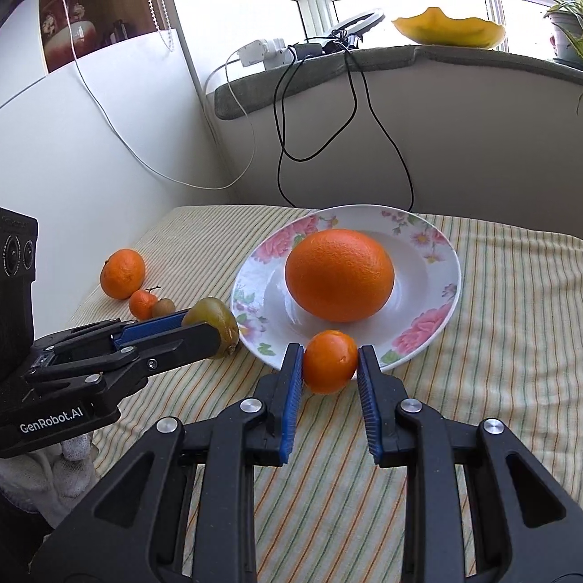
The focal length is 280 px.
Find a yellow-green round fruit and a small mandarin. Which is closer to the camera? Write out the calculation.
Yellow-green round fruit: pixel (211, 314), depth: about 13.8 cm
Small mandarin: pixel (329, 367), depth: about 10.8 cm
Compare the depths: 10.8 < 13.8
Closer: small mandarin
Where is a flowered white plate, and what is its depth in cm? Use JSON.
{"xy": [437, 268], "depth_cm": 19.6}
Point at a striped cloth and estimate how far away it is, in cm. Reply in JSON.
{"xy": [549, 340], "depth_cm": 15.4}
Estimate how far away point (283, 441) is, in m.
0.07
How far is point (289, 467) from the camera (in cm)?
14.0
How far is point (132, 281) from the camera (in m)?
0.30
